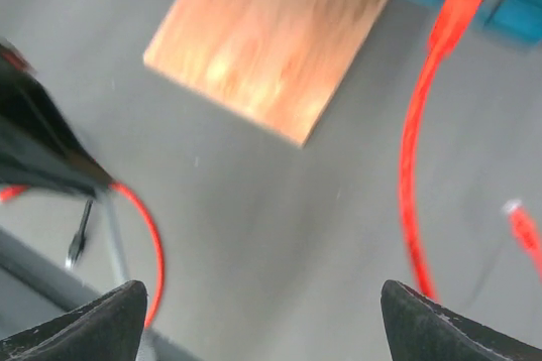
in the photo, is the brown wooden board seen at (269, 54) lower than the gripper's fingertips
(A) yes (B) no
B
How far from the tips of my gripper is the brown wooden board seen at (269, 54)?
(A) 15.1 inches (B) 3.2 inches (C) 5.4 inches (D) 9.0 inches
A
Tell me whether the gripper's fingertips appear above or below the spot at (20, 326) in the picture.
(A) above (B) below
A
